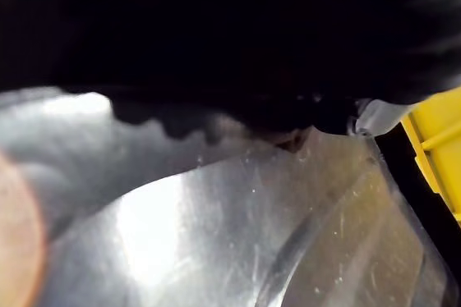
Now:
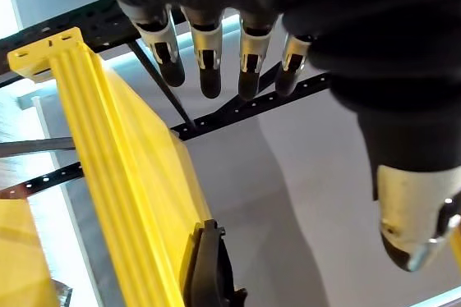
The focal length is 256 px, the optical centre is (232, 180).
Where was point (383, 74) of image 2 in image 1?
on the gripper
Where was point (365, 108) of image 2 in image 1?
on the gripper
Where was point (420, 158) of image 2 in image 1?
on the gripper
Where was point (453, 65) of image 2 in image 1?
on the gripper
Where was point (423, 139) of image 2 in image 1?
on the gripper
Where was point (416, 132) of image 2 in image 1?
on the gripper
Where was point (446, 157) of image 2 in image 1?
on the gripper
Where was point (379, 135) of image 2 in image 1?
on the gripper
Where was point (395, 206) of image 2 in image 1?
moved
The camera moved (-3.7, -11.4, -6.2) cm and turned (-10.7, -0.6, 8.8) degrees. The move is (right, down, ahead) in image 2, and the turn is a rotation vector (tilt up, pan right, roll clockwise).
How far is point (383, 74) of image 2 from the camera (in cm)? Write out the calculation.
Same point in image 1: it moves with the camera, so can't triangulate
Depth by eye ≈ 5.2 cm
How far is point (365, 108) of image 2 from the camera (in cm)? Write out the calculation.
Same point in image 1: it moves with the camera, so can't triangulate
Depth by eye ≈ 6.1 cm
